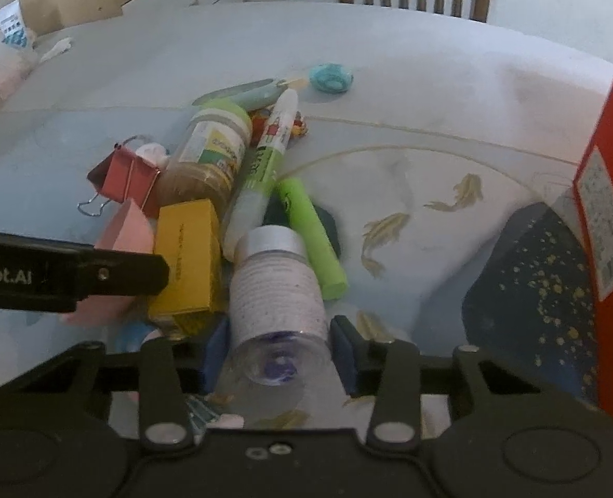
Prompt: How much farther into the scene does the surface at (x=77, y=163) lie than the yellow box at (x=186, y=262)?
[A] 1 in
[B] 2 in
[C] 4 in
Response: C

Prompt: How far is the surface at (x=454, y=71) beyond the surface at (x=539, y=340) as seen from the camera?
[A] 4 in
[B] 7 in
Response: B

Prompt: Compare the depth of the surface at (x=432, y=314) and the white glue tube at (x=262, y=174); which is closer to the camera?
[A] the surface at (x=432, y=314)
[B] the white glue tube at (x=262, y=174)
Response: A

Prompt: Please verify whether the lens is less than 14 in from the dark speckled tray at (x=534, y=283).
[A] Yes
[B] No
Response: A

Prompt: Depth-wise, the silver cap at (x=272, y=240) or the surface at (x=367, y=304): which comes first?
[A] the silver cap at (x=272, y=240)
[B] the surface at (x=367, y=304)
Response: A

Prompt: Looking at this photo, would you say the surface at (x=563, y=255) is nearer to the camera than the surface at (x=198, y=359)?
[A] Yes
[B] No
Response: B

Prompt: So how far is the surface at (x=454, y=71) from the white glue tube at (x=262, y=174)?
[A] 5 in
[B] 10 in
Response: B

